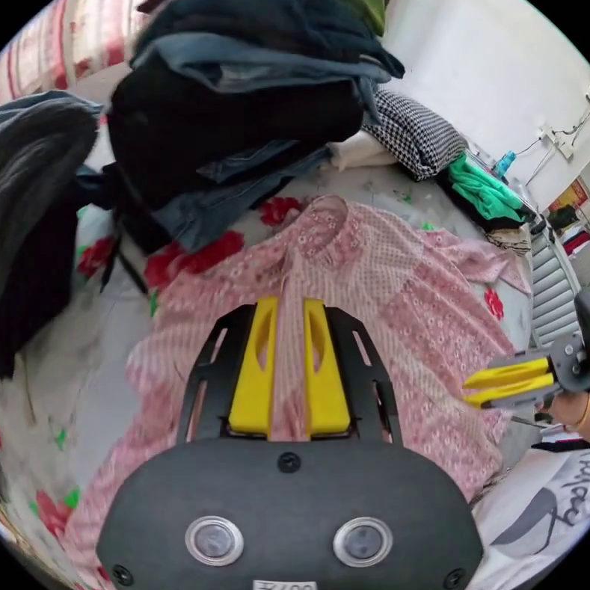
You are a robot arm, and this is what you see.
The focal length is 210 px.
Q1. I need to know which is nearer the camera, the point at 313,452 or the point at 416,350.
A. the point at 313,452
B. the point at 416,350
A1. A.

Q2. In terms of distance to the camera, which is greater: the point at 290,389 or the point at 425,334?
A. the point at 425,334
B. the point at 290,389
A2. A.

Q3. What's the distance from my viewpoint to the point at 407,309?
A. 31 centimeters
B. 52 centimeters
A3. A.

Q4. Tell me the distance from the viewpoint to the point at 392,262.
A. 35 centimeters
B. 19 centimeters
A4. A.

